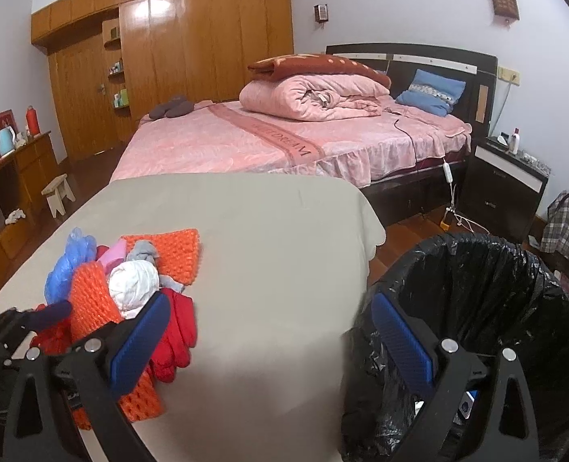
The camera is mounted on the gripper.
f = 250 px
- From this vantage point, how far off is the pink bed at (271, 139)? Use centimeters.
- Estimated at 86.1 centimetres.
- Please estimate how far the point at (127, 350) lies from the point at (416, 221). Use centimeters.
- Roughly 135.0 centimetres in a straight line.
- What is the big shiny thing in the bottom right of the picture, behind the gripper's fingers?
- It looks like a bin lined with a black plastic bag.
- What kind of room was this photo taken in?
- A bedroom
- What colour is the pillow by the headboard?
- The pillow is blue.
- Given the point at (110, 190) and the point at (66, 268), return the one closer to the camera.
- It looks like the point at (66, 268) is nearer.
